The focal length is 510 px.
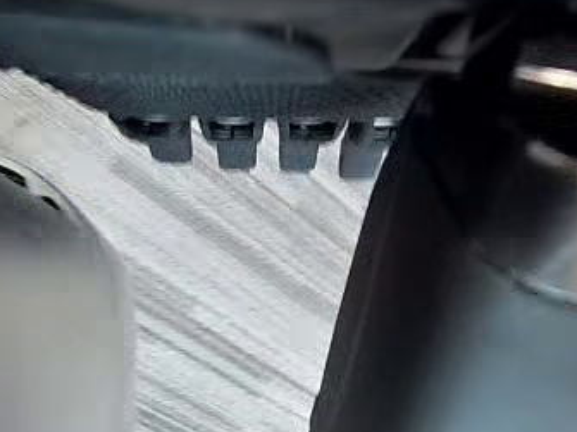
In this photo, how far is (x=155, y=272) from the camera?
0.582 m

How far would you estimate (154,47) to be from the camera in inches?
2.11

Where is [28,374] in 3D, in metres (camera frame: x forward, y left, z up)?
(0.154, 0.079, -0.048)

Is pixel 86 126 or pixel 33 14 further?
pixel 86 126

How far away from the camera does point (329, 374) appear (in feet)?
0.239

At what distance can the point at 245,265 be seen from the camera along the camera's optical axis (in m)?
0.638

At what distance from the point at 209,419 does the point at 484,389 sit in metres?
0.603

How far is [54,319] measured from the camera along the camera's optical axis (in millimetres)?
169

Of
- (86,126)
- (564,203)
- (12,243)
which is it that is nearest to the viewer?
(564,203)

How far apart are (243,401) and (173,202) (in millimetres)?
257

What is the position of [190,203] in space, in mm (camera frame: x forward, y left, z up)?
(611, 117, 13)

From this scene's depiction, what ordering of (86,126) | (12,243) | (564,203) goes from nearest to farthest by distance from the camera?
(564,203)
(12,243)
(86,126)

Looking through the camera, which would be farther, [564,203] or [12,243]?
[12,243]

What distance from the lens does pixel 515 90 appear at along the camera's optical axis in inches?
1.86

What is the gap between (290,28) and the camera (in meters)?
0.050

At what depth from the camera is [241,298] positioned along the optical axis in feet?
2.074

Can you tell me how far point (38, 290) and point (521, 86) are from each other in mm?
153

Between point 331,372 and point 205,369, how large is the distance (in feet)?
1.839

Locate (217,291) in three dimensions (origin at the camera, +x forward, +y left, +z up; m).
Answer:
(0.617, 0.086, -0.092)

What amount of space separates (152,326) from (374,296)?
0.557m

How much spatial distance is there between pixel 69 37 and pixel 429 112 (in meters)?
0.038

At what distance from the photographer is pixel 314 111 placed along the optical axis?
0.069m

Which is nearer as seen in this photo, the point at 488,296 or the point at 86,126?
the point at 488,296
